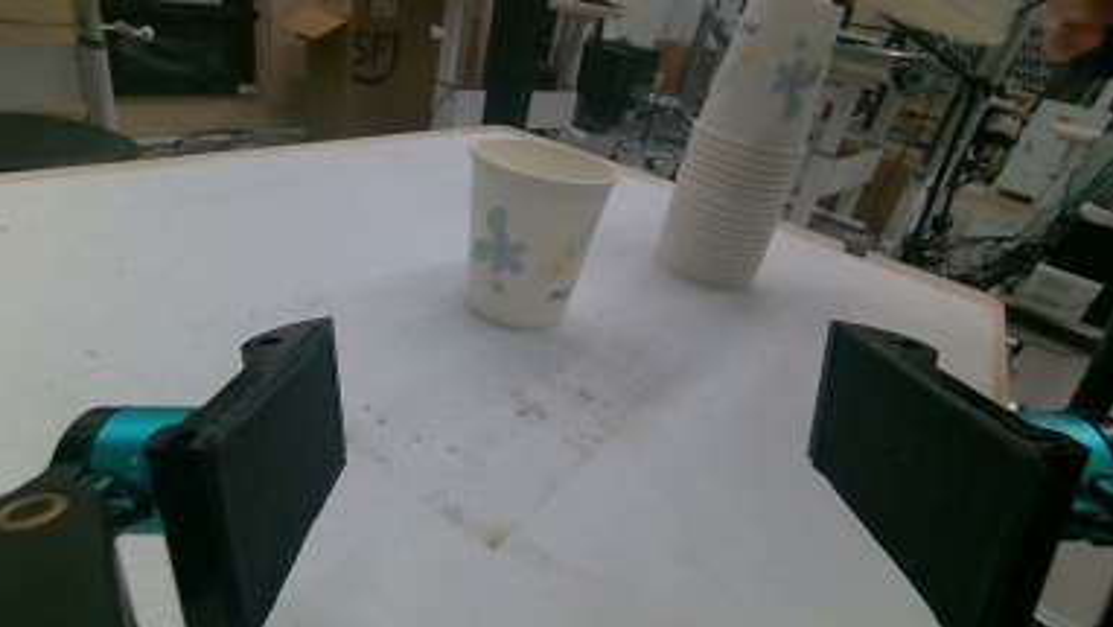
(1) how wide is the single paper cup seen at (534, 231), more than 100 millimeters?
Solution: No.
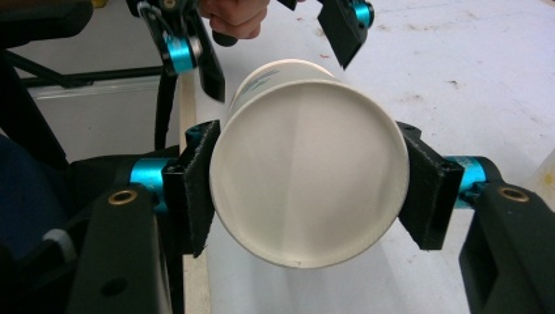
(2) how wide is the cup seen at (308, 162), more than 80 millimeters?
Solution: No.
